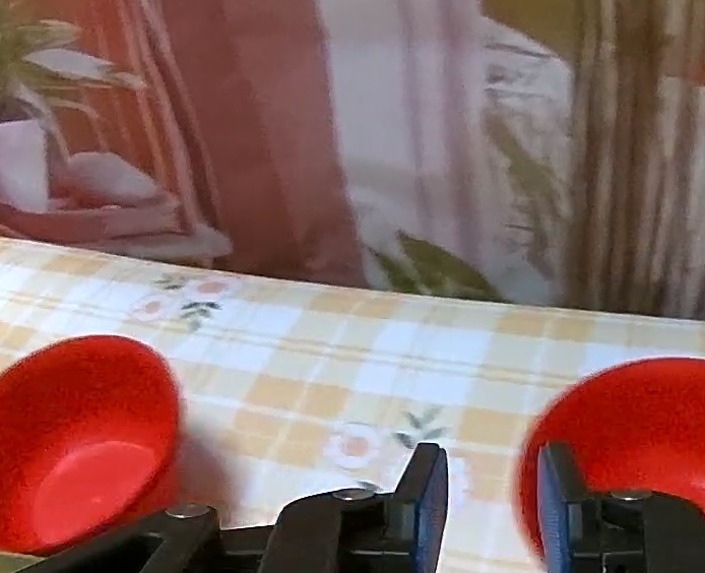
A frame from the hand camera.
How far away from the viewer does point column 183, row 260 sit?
Maybe 58.3 centimeters.
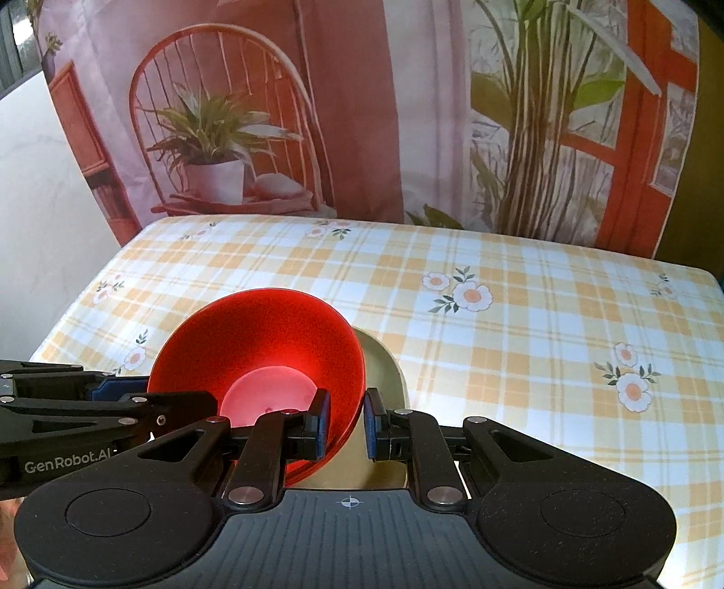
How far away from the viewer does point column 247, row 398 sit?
Maybe 18.1 centimeters.
